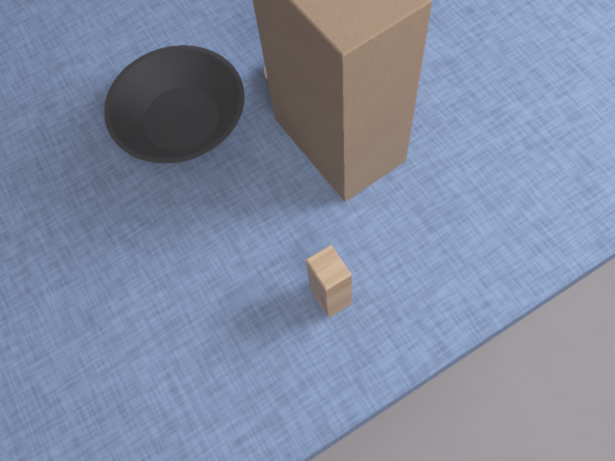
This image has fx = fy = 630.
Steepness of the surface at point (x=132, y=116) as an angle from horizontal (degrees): 46
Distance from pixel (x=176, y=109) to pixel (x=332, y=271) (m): 0.19
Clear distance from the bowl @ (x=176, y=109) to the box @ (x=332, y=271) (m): 0.11
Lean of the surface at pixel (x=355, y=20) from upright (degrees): 90
